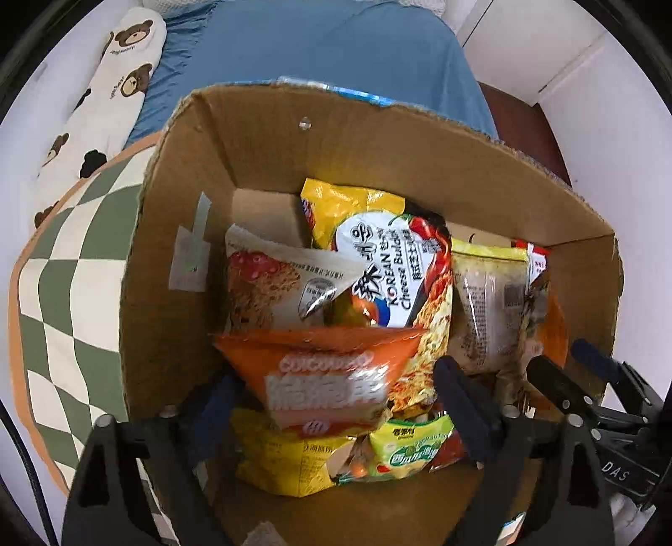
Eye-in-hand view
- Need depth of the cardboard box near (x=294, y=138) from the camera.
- Estimated at 109 millimetres.
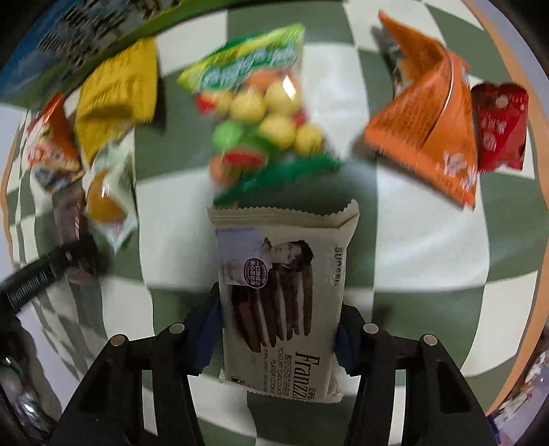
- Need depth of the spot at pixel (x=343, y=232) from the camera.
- Estimated at 80 millimetres.
